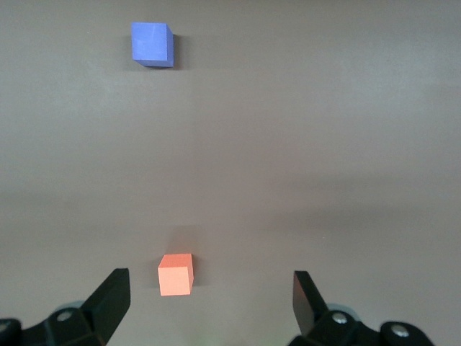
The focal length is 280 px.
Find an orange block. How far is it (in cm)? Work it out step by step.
Location: (176, 274)
Edges: (174, 253), (177, 294)
Span in the image = sqrt((177 - 174)^2 + (294 - 253)^2) = 41 px
Physical span ≈ 8.4 cm
Depth = focal length * physical span / span in the image = 280 * 8.4 / 41 = 57.4 cm
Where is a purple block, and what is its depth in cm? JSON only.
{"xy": [152, 43], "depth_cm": 47.5}
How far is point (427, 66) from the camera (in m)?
0.55
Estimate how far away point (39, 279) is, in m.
0.61
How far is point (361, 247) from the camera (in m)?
0.62
